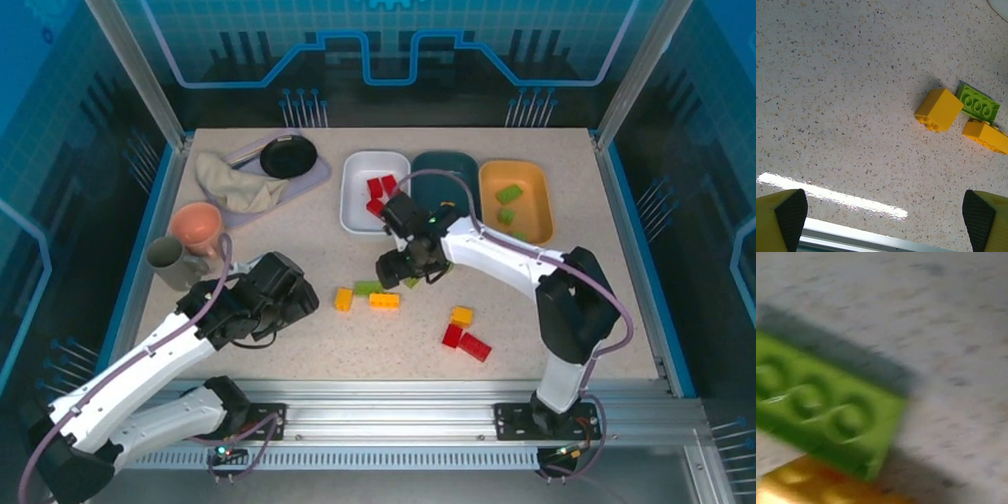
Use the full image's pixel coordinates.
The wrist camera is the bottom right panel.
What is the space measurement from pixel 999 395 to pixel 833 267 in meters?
0.072

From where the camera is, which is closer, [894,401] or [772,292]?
[894,401]

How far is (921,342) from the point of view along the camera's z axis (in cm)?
16.8

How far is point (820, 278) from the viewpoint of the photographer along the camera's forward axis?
177 millimetres

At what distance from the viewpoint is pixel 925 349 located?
0.168 metres

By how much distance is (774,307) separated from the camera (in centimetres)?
18.4

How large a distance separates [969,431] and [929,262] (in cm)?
5.9

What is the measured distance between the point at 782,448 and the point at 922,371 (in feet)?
0.201

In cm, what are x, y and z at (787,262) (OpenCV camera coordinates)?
(-3.2, -3.9, 18.1)

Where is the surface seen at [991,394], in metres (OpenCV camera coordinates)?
(0.037, 0.005, 0.162)

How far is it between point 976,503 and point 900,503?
0.027 m

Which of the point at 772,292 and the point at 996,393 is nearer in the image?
the point at 996,393

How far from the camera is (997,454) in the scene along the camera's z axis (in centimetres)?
16.3

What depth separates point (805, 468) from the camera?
6.38 inches

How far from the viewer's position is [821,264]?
0.580 ft

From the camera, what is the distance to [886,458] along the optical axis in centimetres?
17.5
